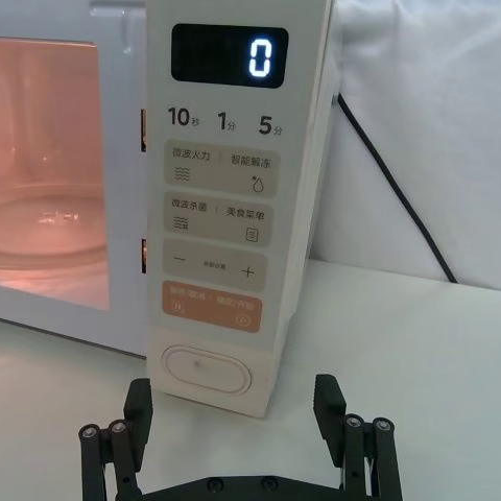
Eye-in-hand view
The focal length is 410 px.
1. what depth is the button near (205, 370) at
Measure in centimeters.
The depth is 25.2 cm.
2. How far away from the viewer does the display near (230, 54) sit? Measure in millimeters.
I'd say 179 mm.
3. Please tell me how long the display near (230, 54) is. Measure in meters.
around 0.051 m
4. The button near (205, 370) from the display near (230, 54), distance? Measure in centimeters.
The distance is about 17.5 cm.
